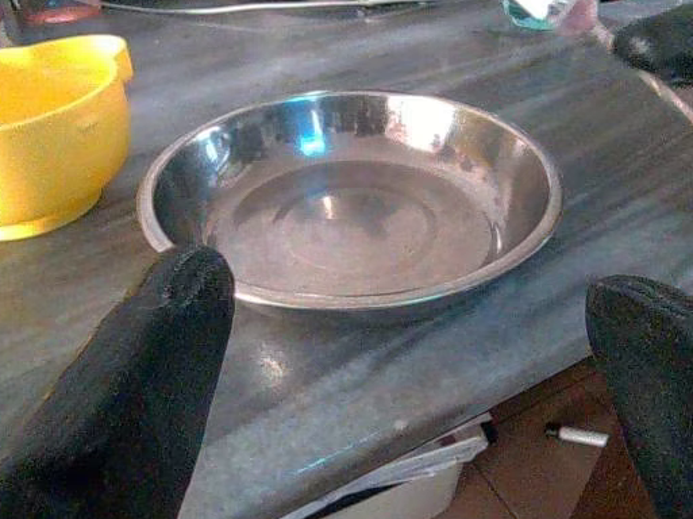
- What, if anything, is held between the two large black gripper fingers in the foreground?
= The two foreground gripper fingers are open and have nothing held between them.
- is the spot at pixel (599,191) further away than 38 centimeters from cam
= No
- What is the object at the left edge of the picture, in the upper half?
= A yellow bowl-like container
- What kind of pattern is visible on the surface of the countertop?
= Streaky, marble-like bands
